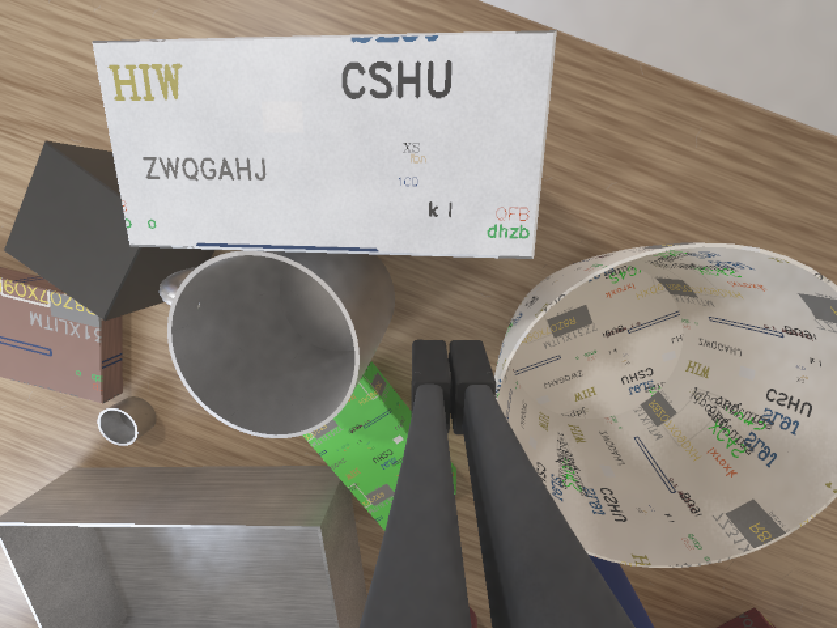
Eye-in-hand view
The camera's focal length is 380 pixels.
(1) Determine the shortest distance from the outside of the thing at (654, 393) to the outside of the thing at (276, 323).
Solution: 59 mm
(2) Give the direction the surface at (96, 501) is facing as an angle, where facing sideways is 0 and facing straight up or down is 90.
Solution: 0°
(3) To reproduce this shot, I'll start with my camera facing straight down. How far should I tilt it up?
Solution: 17°
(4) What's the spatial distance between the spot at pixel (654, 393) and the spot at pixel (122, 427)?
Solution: 406 mm
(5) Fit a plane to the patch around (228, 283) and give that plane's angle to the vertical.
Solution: 0°
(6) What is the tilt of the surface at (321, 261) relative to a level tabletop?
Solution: 90°
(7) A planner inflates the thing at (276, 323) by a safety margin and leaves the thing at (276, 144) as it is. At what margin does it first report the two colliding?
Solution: 5 mm
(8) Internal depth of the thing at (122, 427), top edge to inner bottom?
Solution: 17 mm
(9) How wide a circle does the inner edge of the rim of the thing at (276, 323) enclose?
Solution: 82 mm
